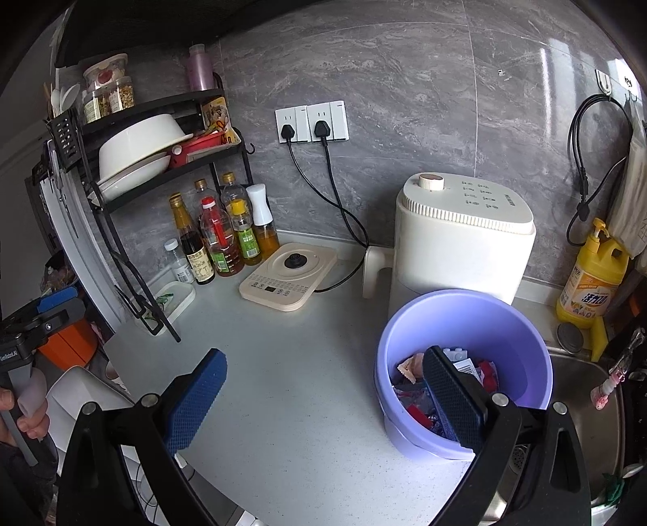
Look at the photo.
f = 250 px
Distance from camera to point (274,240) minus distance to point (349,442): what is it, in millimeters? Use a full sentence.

The offset in depth of point (274,240) relative to point (349,442) is 382 mm.

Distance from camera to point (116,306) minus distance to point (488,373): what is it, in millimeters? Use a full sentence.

The offset in depth of point (116,306) relative to point (488,373) is 544 mm.

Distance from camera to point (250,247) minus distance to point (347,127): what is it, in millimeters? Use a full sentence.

The offset in depth of point (250,247) relative to point (347,127) is 202 mm.

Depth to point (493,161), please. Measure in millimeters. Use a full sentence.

Seen from the camera, point (493,161) lies at a depth of 346 mm.

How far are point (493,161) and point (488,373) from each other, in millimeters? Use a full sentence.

From point (493,161) to point (488,373) it is 368 mm.

